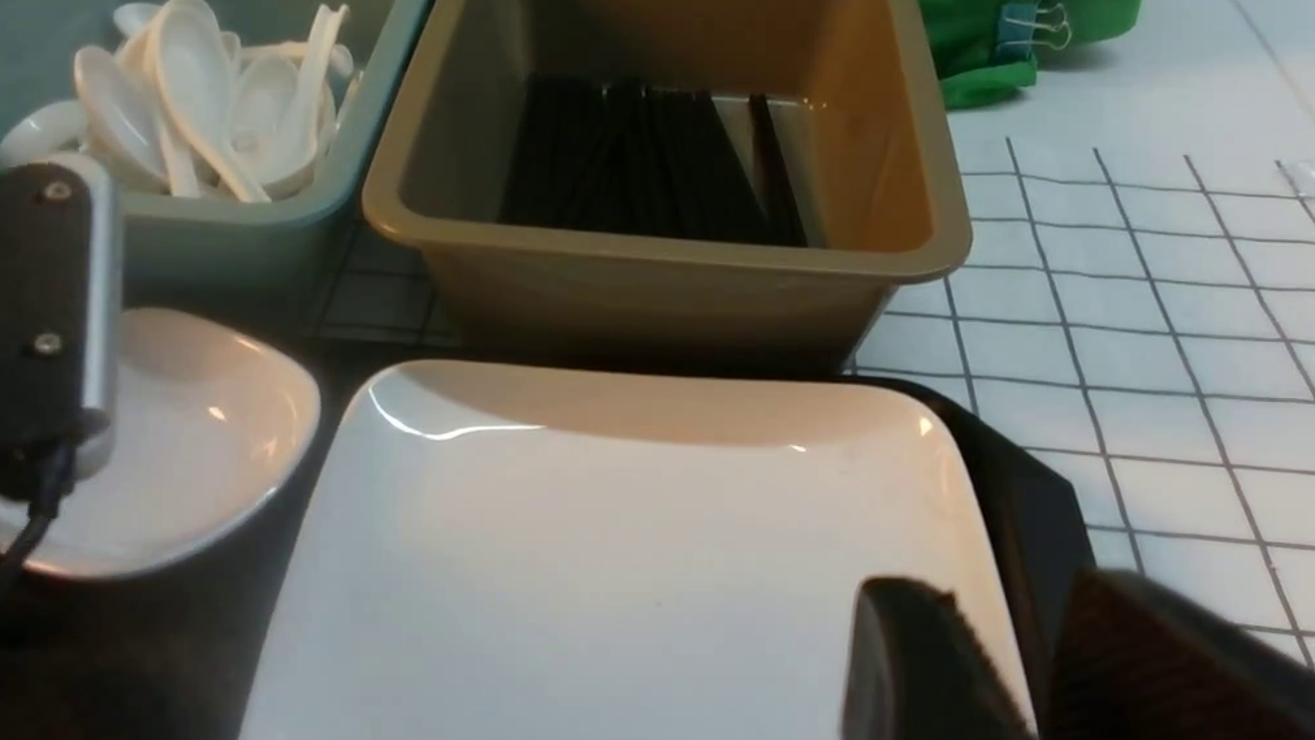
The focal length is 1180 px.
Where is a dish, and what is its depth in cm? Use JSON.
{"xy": [591, 548], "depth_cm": 43.0}
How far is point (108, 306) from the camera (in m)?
0.292
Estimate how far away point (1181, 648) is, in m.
0.093
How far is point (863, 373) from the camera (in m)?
0.515
